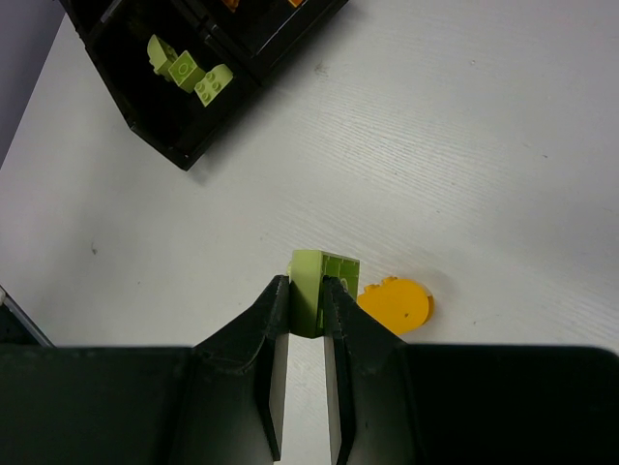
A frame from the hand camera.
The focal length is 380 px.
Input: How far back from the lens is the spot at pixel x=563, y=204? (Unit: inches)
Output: 10.7 inches
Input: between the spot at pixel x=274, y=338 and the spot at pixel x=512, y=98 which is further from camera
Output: the spot at pixel x=512, y=98
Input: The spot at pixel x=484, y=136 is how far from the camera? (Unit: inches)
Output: 11.9 inches
